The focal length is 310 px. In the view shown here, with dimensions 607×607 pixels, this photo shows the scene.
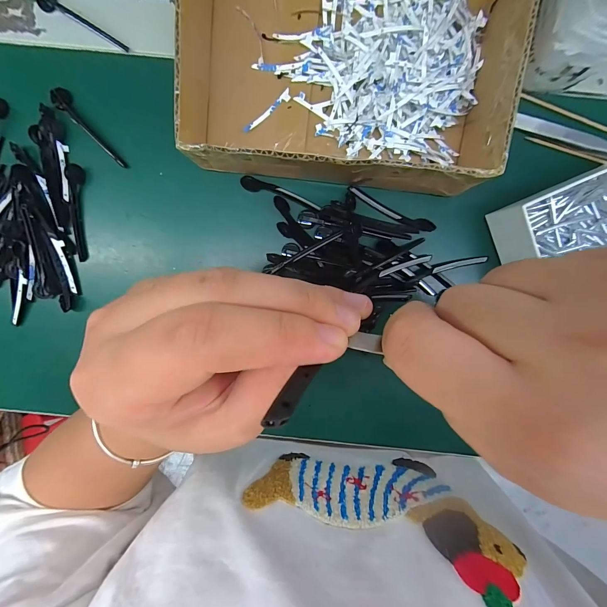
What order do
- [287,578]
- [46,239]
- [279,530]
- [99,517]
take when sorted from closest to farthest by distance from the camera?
1. [287,578]
2. [279,530]
3. [99,517]
4. [46,239]

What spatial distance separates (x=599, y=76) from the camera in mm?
229

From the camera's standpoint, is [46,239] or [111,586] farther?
[46,239]

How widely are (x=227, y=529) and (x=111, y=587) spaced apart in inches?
2.49

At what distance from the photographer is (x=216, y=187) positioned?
245 mm

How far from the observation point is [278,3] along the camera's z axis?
217 millimetres

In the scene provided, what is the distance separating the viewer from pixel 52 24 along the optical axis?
0.231m

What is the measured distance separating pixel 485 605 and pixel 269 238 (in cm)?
25.4

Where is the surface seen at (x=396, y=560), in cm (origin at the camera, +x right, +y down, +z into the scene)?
(5.3, 14.6, 17.4)

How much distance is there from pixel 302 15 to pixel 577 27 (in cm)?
17.0

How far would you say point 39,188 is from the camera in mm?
242

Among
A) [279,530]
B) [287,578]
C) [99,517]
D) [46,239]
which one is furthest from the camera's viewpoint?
[46,239]

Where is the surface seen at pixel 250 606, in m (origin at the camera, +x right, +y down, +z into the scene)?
(-0.025, 0.146, 0.148)

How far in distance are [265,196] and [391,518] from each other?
0.807ft

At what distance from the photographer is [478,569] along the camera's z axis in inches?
6.43

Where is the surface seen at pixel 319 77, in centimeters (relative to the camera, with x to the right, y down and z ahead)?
(1.2, -16.6, 22.4)

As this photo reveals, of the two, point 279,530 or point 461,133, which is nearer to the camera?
point 279,530

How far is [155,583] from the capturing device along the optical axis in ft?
0.519

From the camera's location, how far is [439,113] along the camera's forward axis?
0.215 meters

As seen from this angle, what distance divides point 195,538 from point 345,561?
8.6cm

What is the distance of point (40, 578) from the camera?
16.9 cm

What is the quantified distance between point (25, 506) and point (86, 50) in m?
0.332
